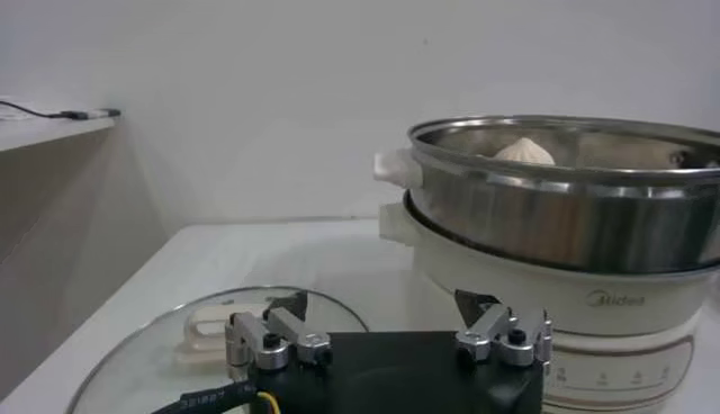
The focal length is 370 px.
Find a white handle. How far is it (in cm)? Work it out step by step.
Position in the image: (396, 169)
Edges: (374, 168), (421, 168)
Size in the image = 421 - 374 = 47 px
Actual size ≈ 4.4 cm
Depth = focal length * actual size / size in the image = 370 * 4.4 / 47 = 34.6 cm
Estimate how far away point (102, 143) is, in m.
0.66
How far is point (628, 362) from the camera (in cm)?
28.0
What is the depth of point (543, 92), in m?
0.66
